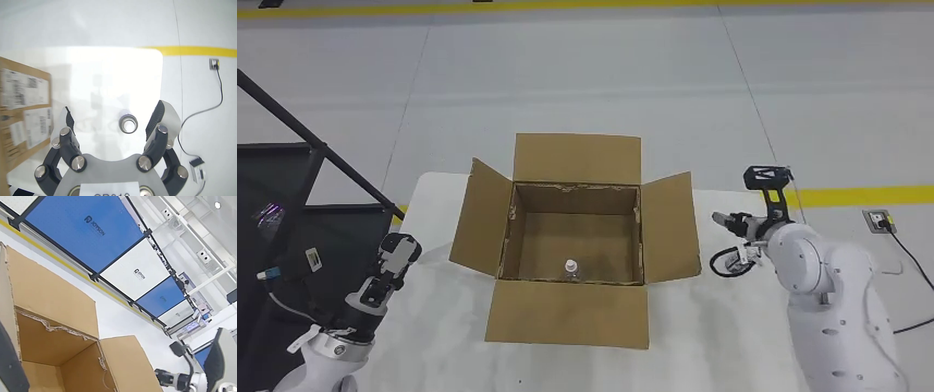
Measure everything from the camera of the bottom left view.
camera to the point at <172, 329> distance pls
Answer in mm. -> 5806 millimeters.
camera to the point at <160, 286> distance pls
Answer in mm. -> 4300 millimeters.
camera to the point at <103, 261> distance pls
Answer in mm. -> 3241 millimeters.
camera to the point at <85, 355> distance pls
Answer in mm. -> 574 millimeters.
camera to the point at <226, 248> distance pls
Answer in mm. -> 6540 millimeters.
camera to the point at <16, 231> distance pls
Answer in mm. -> 2275 millimeters.
